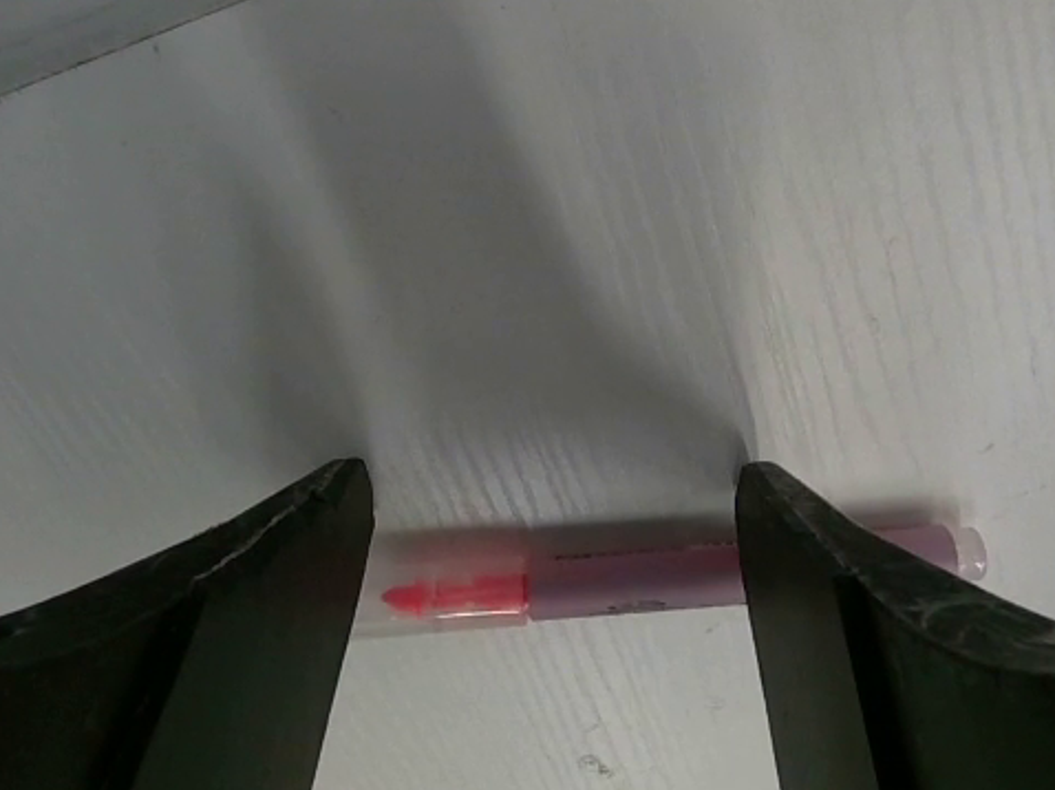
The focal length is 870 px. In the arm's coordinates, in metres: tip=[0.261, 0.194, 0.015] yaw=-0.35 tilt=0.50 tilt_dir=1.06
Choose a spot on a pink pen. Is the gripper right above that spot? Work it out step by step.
Pink pen: pixel (444, 581)
Spot straight below the gripper: (550, 478)
Gap right in the picture ≈ -0.019 m
Gap up in the picture ≈ -0.021 m
Picture right, in the arm's axes = (cos(yaw), sin(yaw)) = (cos(-0.35), sin(-0.35)) = (0.939, -0.343)
Picture up, in the arm's axes = (-sin(yaw), cos(yaw)) = (0.343, 0.939)
Move = gap right * picture right + gap up * picture up = -0.019 * (0.939, -0.343) + (-0.021) * (0.343, 0.939) = (-0.025, -0.013) m
Goal = tip + move = (0.261, 0.194) + (-0.025, -0.013) = (0.236, 0.181) m
Distance to move = sqrt((-0.025)^2 + (-0.013)^2) = 0.028 m
Lined up (within 0.02 m)? 0.028 >= 0.02, so no
